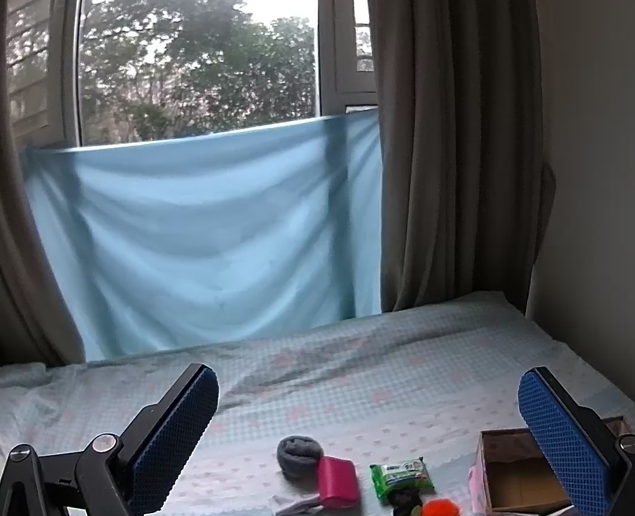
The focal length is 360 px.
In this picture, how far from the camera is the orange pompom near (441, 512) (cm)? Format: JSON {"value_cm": 45.8}
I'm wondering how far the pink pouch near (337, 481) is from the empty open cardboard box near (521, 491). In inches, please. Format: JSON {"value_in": 14.1}
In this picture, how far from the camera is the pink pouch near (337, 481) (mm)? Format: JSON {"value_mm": 566}
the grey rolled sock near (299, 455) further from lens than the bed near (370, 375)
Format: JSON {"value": false}
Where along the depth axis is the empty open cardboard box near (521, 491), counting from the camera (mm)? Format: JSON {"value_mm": 482}
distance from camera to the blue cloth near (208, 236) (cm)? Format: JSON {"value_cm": 109.3}
